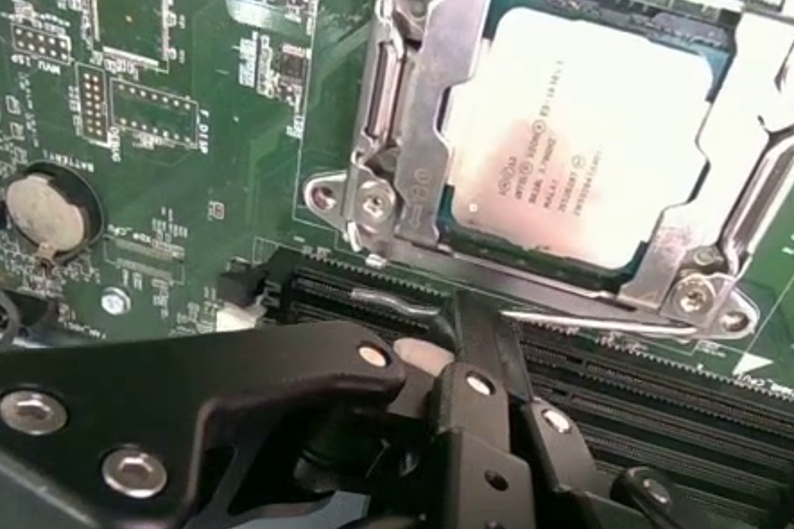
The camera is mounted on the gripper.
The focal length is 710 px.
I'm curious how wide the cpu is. 4.9cm
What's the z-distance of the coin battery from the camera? 16.9cm
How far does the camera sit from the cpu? 13.3cm
